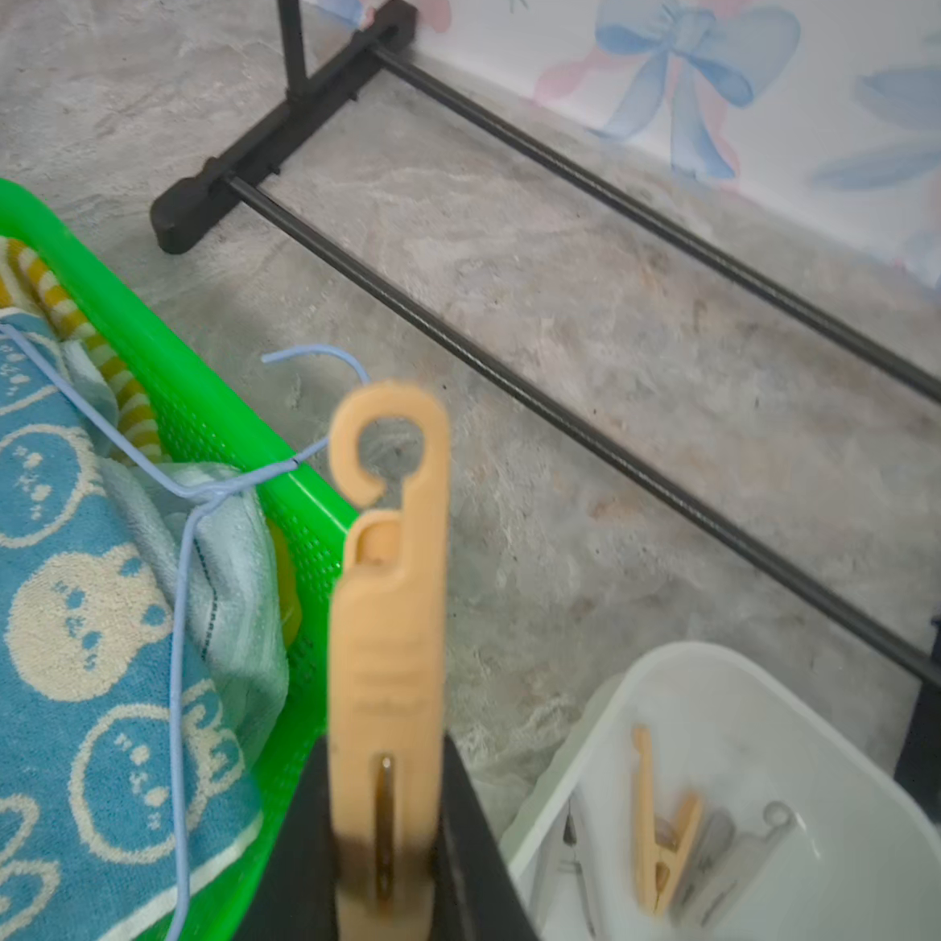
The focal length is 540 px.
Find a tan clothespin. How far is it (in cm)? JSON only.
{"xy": [391, 590], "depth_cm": 6.4}
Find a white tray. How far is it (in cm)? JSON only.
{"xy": [858, 878], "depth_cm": 25.7}
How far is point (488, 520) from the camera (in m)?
0.346
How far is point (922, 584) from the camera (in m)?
0.351
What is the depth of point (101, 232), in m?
0.405
